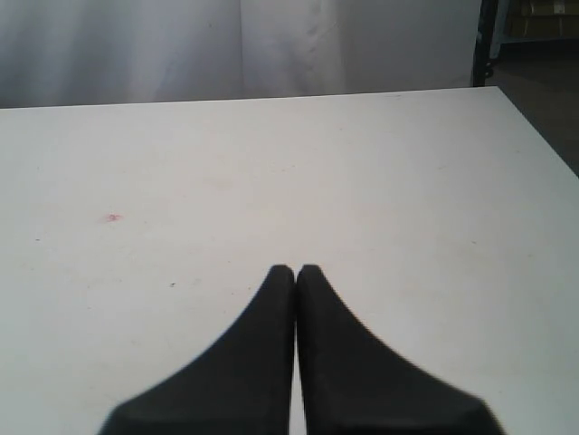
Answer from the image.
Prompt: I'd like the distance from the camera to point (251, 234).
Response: Estimated at 42.2 cm.

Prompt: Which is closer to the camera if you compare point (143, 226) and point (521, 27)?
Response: Pretty sure it's point (143, 226).

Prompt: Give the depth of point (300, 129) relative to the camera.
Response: Around 59.3 cm.

